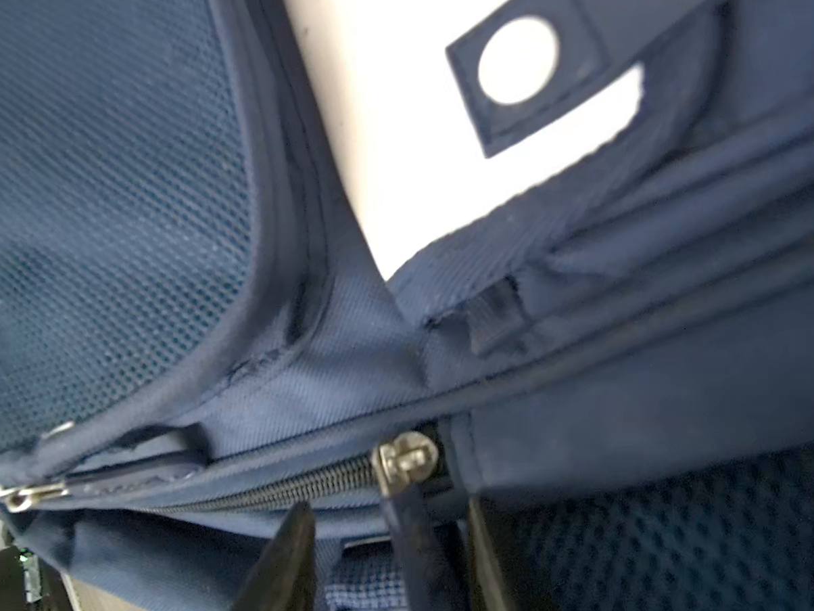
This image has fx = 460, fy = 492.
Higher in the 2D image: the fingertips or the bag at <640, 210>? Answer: the bag at <640, 210>
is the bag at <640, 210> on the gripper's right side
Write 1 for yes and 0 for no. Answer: 1
